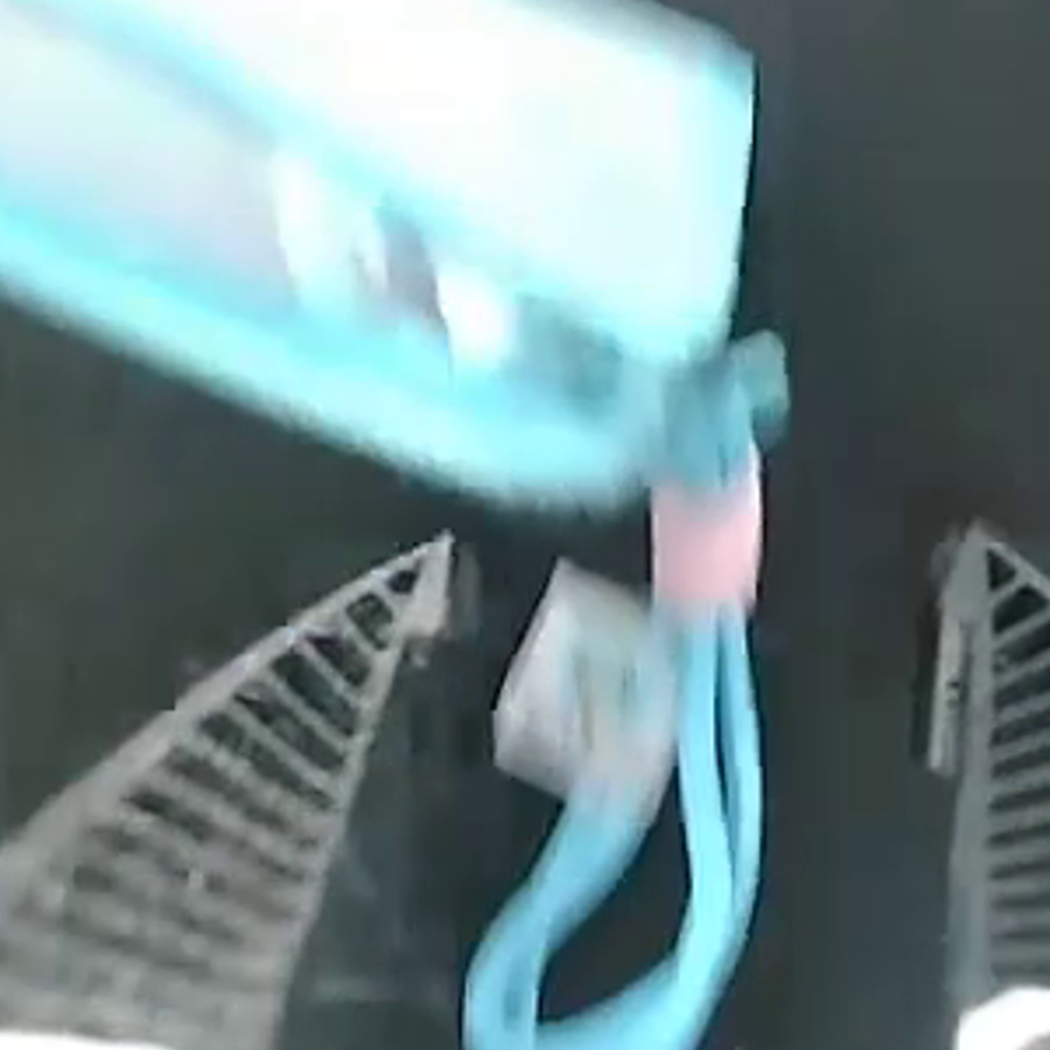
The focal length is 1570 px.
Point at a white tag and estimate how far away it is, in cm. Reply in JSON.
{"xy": [589, 701], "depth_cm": 25.2}
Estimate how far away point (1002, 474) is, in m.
0.288
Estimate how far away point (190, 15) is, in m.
0.180
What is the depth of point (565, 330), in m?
0.194
